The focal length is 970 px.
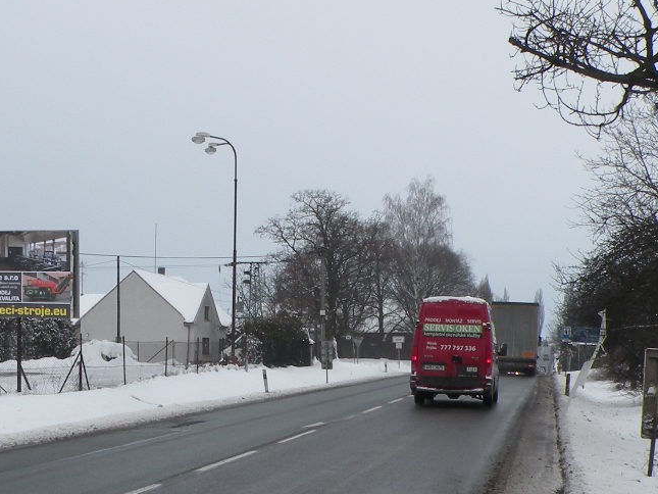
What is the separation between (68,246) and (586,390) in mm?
21389

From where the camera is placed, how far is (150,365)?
46.2 metres

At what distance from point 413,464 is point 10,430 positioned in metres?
8.67

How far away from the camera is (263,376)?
3629cm

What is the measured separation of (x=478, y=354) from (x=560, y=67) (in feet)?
60.1

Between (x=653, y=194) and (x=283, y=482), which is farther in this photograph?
(x=653, y=194)

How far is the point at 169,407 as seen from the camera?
25.7 m

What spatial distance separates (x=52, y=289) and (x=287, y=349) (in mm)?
25740

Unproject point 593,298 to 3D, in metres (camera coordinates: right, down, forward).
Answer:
(5.81, 1.18, 21.59)

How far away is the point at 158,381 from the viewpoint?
1251 inches

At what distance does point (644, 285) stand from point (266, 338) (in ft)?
144

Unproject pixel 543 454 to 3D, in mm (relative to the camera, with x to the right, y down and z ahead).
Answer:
(3553, 3464, 15939)

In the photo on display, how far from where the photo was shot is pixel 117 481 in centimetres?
1156

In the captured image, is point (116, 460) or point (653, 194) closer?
point (116, 460)

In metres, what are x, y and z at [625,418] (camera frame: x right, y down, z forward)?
(7.23, 4.23, 23.58)

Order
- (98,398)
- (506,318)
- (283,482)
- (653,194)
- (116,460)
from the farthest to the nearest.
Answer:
(506,318) → (98,398) → (653,194) → (116,460) → (283,482)

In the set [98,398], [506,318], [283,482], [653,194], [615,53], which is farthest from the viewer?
[506,318]

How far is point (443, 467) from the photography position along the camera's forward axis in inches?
533

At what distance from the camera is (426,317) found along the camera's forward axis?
88.2 feet

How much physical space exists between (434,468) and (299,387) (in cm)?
2581

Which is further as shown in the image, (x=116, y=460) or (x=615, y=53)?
(x=116, y=460)

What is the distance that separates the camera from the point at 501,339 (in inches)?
1918

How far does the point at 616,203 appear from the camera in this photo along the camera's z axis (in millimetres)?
20231
